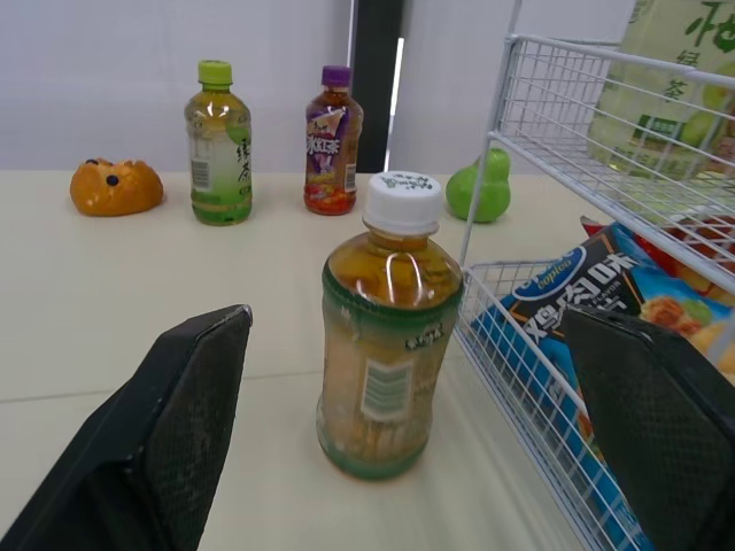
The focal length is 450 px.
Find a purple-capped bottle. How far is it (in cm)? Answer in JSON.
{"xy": [331, 142], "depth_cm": 47.6}
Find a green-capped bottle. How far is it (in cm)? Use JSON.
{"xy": [219, 142], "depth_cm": 43.1}
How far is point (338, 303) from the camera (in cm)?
18.8
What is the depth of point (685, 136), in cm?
21.6
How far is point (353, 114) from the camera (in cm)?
47.2
